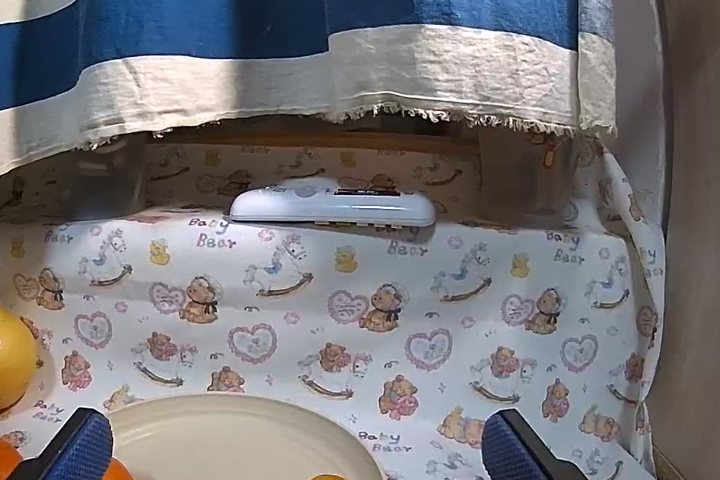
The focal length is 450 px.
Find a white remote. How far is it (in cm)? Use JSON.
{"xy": [333, 208], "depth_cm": 29.5}
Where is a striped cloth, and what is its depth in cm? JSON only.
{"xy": [226, 9], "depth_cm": 27.6}
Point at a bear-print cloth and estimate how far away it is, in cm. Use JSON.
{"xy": [445, 359], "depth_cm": 32.5}
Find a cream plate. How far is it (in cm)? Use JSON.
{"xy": [226, 447], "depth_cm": 28.0}
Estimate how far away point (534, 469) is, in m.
0.078
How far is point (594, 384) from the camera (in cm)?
31.0
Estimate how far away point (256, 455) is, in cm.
27.2
